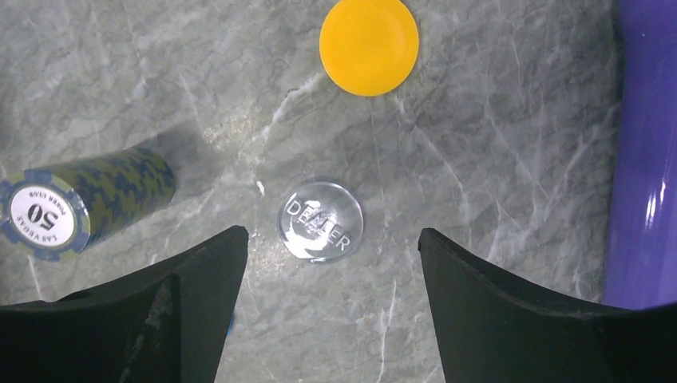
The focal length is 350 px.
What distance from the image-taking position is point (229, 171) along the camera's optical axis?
0.656 ft

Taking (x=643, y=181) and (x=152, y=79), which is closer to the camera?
(x=643, y=181)

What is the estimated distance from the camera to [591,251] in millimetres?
205

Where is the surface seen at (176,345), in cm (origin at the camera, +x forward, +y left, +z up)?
(8.8, 4.3, -4.0)

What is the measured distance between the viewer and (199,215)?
208 millimetres

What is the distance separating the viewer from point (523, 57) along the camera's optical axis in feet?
0.580

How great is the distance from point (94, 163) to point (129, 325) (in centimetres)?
11.9

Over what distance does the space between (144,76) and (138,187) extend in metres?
0.063

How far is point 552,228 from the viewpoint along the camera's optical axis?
0.202 metres

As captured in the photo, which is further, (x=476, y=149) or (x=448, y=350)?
(x=476, y=149)

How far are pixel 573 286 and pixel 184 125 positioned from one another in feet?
0.823

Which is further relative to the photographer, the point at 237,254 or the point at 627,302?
the point at 627,302

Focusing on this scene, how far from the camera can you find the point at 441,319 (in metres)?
0.113

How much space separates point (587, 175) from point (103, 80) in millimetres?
274

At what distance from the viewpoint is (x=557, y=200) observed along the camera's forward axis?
0.197 metres

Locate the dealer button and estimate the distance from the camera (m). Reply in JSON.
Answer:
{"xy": [319, 221], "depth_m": 0.204}

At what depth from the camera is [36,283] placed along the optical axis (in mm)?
226

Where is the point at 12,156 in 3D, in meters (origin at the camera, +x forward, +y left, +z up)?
(0.203, 0.196, 0.020)
